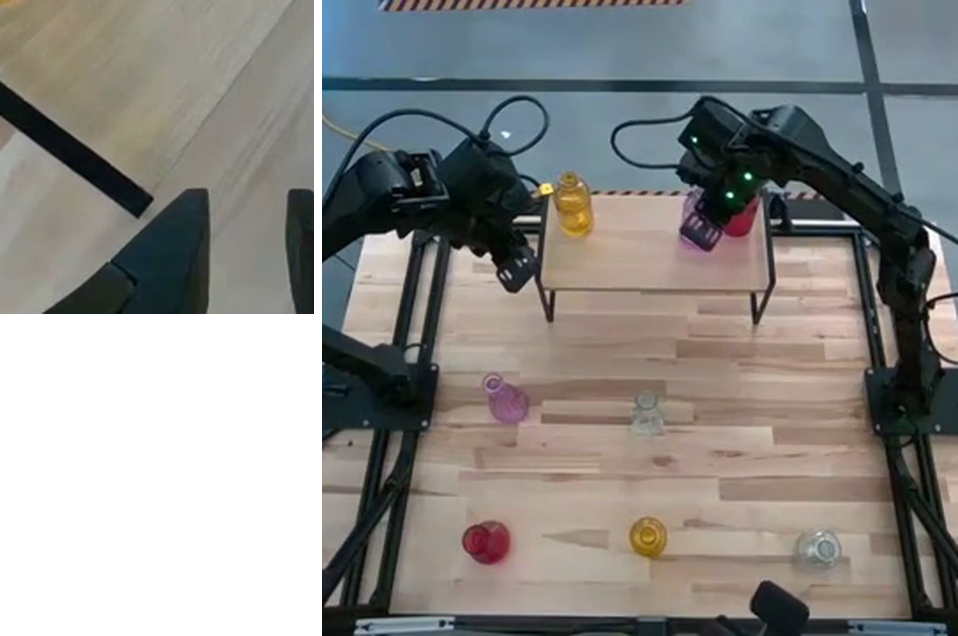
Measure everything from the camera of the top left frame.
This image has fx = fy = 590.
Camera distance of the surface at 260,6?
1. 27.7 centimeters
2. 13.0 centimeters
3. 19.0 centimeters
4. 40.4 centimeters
1. 27.7 centimeters
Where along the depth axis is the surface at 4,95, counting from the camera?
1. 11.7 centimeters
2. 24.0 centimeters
2. 24.0 centimeters
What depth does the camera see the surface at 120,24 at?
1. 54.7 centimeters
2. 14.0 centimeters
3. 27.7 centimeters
3. 27.7 centimeters
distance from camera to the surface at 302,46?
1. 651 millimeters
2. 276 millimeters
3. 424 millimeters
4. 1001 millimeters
3. 424 millimeters
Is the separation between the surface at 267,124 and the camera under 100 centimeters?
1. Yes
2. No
1. Yes
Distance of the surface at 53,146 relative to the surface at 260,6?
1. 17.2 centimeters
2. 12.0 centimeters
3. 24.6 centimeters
2. 12.0 centimeters
